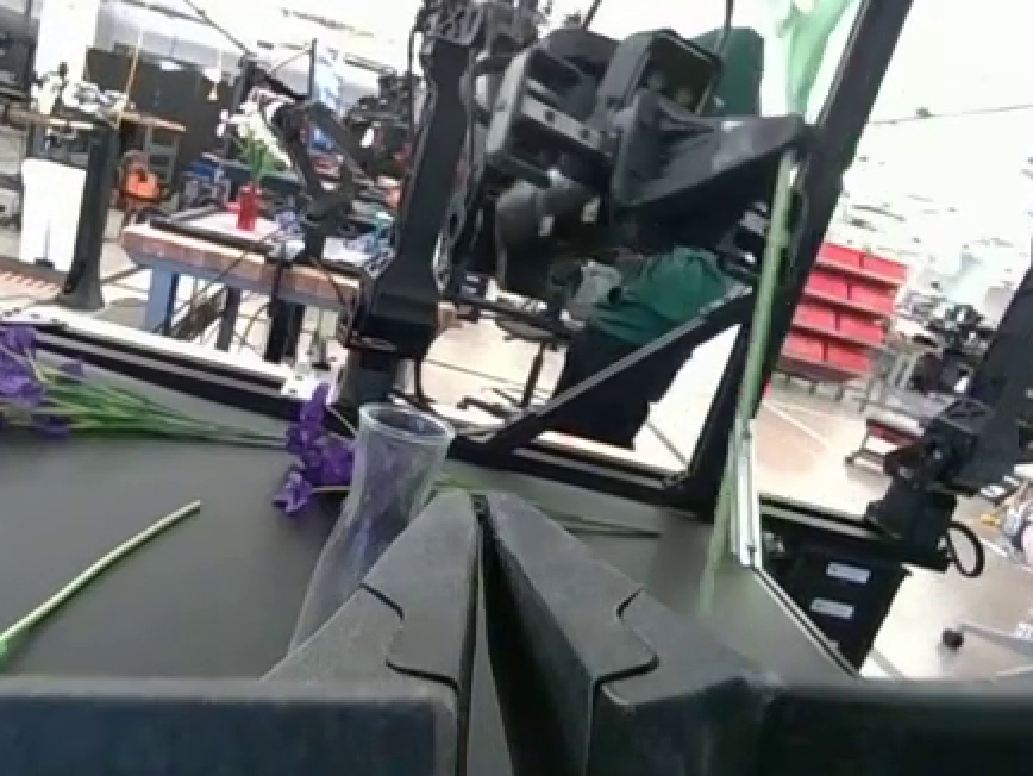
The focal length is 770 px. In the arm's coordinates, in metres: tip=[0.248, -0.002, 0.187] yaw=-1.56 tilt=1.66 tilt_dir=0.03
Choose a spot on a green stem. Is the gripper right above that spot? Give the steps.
Green stem: at (163, 524)
Spot straight below the gripper: below the picture
Error right in the picture ≈ -0.133 m
Error up in the picture ≈ 0.367 m
Picture right, in the arm's axes = (cos(yaw), sin(yaw)) = (cos(-1.56), sin(-1.56)) = (0.011, -1.000)
Picture up, in the arm's axes = (-sin(yaw), cos(yaw)) = (1.000, 0.011)
Move = error right * picture right + error up * picture up = -0.133 * (0.011, -1.000) + 0.367 * (1.000, 0.011) = (0.366, 0.137) m
New position = tip + move = (0.248, -0.002) + (0.366, 0.137) = (0.614, 0.135) m
Length of the move = sqrt(0.366^2 + 0.137^2) = 0.391 m
Lined up (within 0.02 m)? 0.391 >= 0.02, so no
